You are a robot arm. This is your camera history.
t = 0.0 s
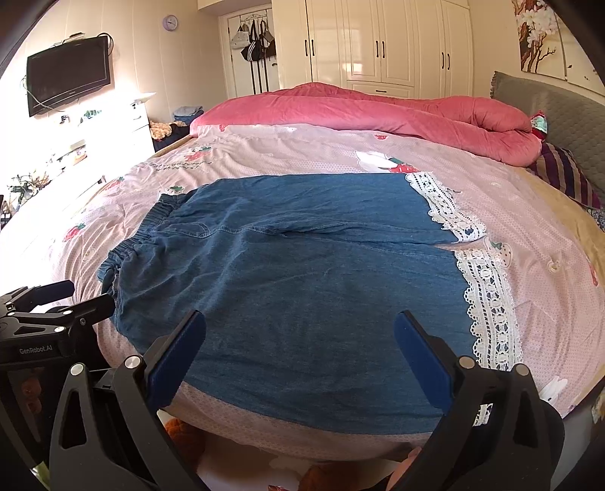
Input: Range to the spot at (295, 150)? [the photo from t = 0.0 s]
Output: Somewhere near 55.6 centimetres.
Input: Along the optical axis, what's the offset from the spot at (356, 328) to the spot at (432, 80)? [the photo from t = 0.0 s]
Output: 163.3 centimetres, approximately.
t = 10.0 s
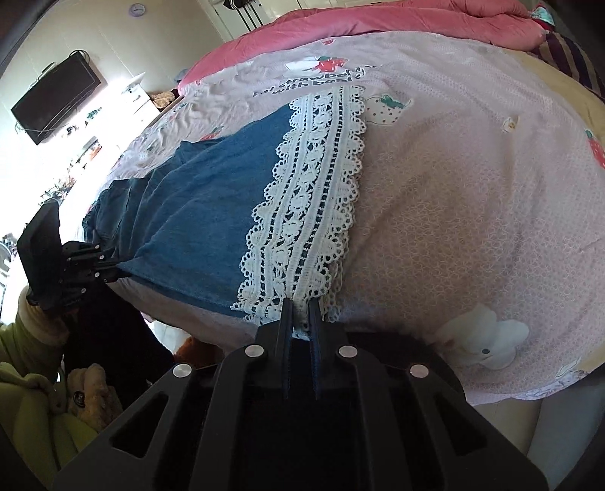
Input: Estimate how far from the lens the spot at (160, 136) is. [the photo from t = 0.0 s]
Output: Roughly 145.3 centimetres.
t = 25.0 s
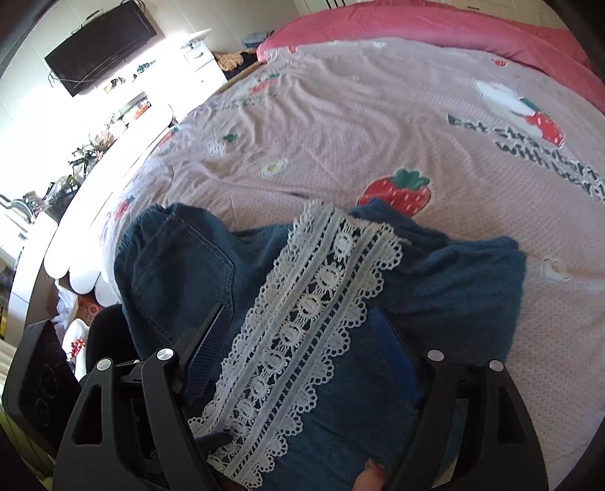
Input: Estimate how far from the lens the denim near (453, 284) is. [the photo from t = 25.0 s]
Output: Approximately 10.7 centimetres.
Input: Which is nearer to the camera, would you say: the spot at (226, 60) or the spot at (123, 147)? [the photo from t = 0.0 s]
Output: The spot at (123, 147), by the look of it.
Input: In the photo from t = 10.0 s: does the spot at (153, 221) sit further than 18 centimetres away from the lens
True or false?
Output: True
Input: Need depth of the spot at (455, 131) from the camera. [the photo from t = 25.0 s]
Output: Approximately 18.9 centimetres.
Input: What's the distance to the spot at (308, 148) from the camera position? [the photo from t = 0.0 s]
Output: Estimated at 56.7 centimetres.
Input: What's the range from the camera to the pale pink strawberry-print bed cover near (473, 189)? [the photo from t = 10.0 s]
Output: 11.8 centimetres.
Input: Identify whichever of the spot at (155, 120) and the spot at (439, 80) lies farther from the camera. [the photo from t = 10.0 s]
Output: The spot at (155, 120), by depth.
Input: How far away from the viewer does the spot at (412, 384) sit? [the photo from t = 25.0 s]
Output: That's 6.3 centimetres.
